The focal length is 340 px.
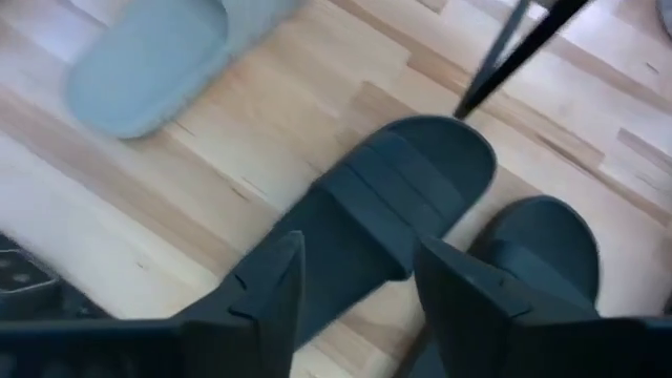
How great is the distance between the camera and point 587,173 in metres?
0.28

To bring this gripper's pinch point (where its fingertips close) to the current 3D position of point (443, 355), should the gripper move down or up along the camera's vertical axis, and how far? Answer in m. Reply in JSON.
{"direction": "down", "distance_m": 0.024}

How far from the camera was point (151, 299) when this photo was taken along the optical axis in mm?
270

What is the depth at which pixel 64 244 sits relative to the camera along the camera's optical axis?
27.6 cm

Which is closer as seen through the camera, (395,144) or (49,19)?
(395,144)

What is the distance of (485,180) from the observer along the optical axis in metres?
0.26

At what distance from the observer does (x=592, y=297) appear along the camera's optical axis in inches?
9.71

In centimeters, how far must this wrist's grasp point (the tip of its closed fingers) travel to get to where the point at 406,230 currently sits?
11.4

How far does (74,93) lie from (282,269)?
28.5cm

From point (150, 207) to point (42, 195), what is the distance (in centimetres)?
9.2

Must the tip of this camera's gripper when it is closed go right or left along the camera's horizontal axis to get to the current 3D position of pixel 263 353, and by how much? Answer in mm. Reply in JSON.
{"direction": "left", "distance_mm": 24}

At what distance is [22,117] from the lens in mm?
289

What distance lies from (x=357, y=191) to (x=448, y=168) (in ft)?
0.27

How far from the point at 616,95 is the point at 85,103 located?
0.44 m

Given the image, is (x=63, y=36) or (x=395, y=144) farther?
(x=63, y=36)

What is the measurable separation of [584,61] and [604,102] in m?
0.04

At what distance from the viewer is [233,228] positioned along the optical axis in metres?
0.28

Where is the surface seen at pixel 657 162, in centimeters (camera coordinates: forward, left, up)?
(28.7, -27.5, 2.3)

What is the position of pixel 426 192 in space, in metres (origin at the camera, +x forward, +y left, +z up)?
(0.228, -0.062, -0.002)

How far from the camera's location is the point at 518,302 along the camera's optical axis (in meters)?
0.06

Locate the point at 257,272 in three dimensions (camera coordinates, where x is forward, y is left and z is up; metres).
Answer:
(0.078, 0.017, -0.019)

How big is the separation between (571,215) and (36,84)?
45.1cm

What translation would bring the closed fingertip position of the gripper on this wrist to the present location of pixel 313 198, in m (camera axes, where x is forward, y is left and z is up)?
(0.137, 0.026, 0.011)

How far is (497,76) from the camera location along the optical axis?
0.21 meters
